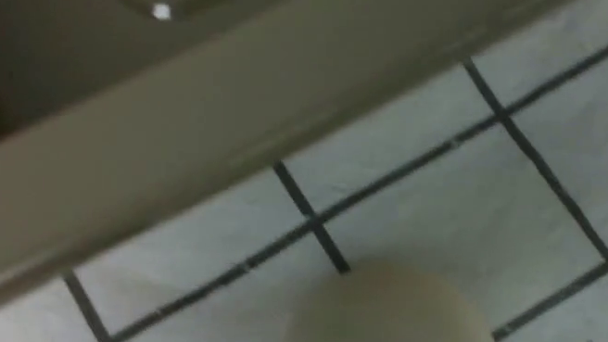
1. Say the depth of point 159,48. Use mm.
Roughly 189mm.
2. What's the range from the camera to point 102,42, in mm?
Estimated at 191mm.
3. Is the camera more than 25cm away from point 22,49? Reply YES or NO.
NO
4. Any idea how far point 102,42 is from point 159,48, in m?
I'd say 0.013m.
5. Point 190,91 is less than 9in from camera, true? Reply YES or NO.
YES
